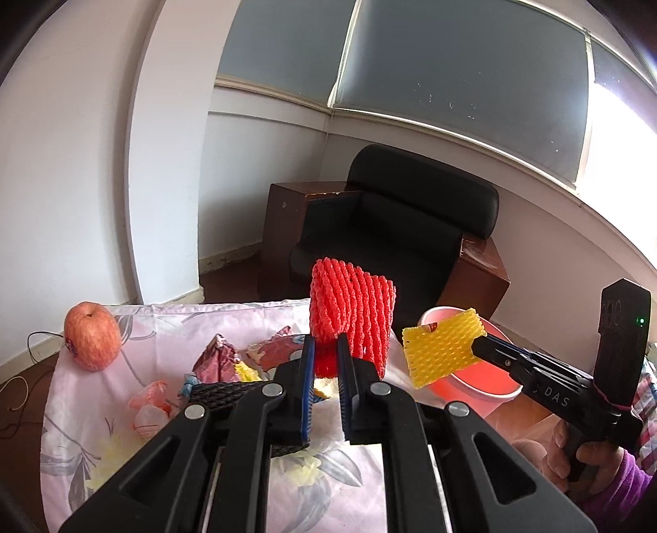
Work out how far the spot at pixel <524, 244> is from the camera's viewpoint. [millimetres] approximately 1075 millimetres
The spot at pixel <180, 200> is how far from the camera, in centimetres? approximately 76.0 centimetres
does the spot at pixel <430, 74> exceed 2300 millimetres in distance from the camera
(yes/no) no
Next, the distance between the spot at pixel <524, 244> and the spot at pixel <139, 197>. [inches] approximately 69.2 inches
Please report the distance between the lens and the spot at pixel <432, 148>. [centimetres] approximately 118.4 centimetres
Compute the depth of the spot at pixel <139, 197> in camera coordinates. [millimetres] approximately 624 millimetres
